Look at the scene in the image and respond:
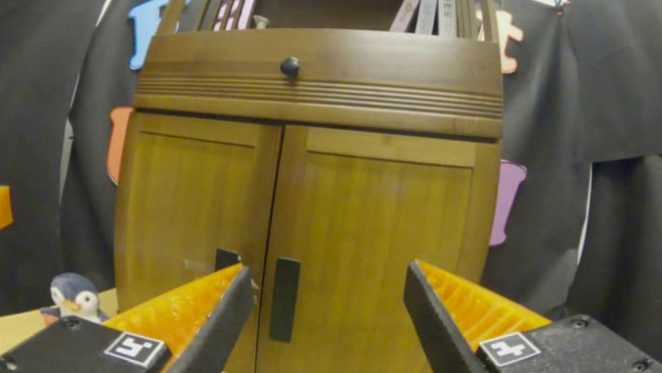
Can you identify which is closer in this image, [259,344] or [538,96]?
[259,344]

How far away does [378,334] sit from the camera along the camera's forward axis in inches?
15.71

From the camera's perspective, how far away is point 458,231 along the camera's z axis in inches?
14.93

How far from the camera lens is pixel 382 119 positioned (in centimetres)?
38.8

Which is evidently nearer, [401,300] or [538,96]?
[401,300]

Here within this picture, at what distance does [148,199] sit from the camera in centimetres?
43.5

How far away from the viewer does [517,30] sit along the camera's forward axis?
0.97 meters

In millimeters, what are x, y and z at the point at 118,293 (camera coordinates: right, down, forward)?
(-368, 230, 450)

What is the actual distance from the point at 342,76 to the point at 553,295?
1.21 m

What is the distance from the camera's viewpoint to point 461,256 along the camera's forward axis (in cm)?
37.8

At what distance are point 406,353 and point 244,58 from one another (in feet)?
1.74

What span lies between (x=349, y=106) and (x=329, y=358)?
1.329ft

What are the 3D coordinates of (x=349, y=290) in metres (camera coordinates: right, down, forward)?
(0.024, 0.155, 0.402)

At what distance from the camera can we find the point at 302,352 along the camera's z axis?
418 mm

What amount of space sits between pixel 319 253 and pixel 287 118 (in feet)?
0.67

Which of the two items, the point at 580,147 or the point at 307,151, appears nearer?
the point at 307,151

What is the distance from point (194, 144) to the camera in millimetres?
425
